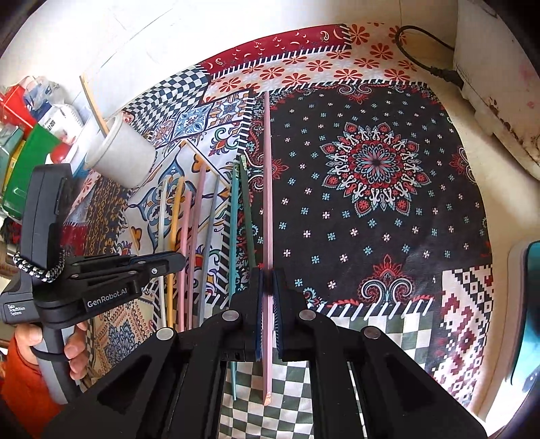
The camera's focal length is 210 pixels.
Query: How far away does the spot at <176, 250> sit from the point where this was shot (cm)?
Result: 21.3cm.
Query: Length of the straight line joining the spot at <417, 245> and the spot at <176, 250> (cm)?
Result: 23.3cm.
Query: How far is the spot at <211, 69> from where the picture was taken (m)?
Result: 0.294m.
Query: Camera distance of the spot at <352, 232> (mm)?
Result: 157mm.
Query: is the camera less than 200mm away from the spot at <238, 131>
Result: No.
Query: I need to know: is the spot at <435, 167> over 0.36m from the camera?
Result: No.
